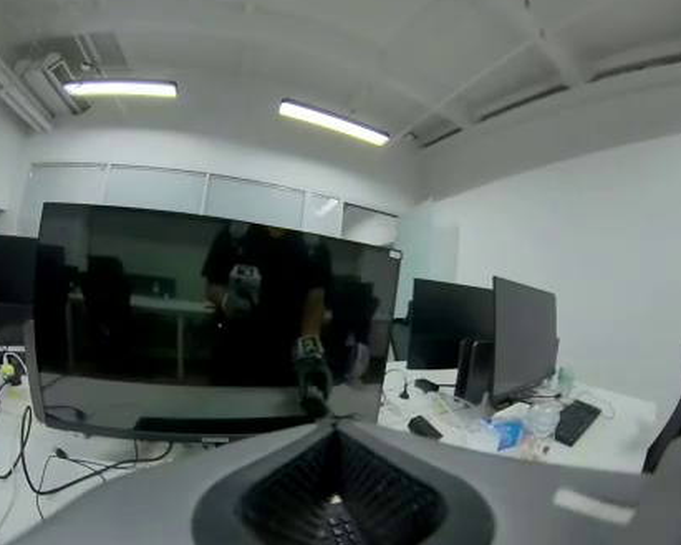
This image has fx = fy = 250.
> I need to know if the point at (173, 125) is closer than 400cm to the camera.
yes
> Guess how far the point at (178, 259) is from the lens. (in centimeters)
About 31.0cm.
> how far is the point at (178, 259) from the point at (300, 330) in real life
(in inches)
The distance is about 8.3in.
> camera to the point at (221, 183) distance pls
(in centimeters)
257.8cm.
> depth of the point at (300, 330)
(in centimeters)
The depth is 38.2cm.
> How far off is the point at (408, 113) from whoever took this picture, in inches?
Estimated at 119.4in.
